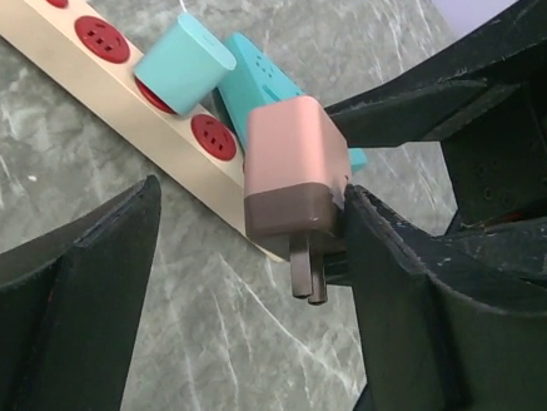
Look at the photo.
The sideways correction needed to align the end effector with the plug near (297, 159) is 1.4 cm right.
